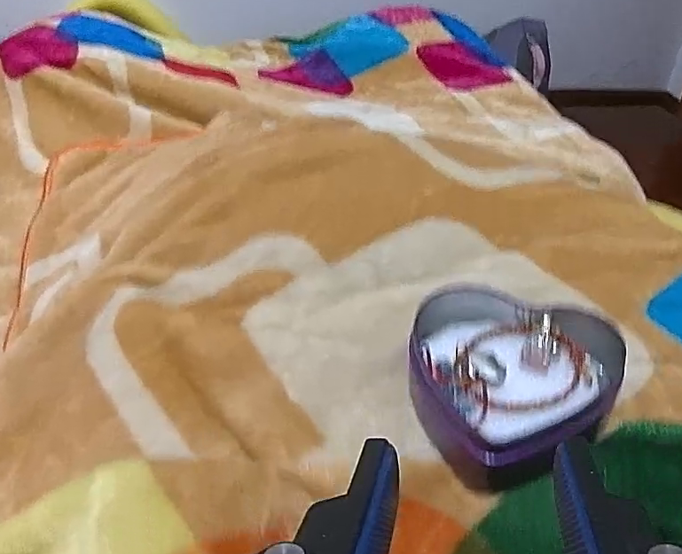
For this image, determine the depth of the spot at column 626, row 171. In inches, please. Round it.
23in
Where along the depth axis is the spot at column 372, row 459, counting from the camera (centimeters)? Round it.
11cm
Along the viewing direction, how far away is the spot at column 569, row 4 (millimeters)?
1564mm
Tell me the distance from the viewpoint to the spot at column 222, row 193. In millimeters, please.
335mm
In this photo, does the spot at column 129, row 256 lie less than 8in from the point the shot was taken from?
No
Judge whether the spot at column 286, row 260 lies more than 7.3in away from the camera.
Yes
